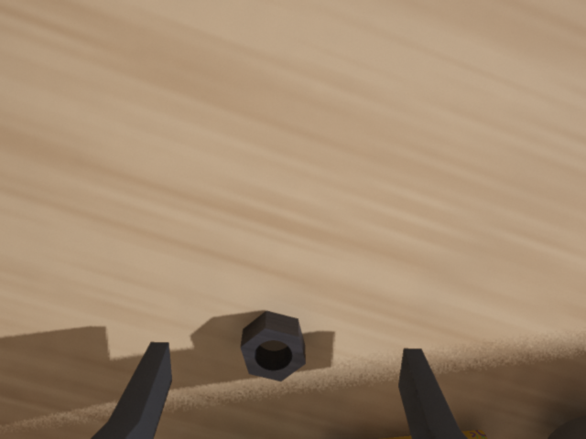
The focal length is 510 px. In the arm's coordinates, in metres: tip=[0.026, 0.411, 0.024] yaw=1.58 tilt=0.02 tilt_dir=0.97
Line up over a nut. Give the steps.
Nut: pixel (273, 358)
Spot straight below the gripper: (286, 337)
Offset right in the image: about -0.003 m
Offset up in the image: about -0.005 m
Image right, in the arm's axes = (cos(yaw), sin(yaw)) = (cos(1.58), sin(1.58)) = (-0.009, 1.000)
Image up, in the arm's axes = (-sin(yaw), cos(yaw)) = (-1.000, -0.009)
Move = offset right * image right + offset up * image up = -0.003 * (-0.009, 1.000) + (-0.005) * (-1.000, -0.009) = (0.005, -0.003) m
New position = tip + move = (0.026, 0.411) + (0.005, -0.003) = (0.031, 0.408) m
Distance to move = sqrt(0.005^2 + (-0.003)^2) = 0.006 m
Lined up to begin with (within 0.02 m)? 0.006 < 0.02, so yes
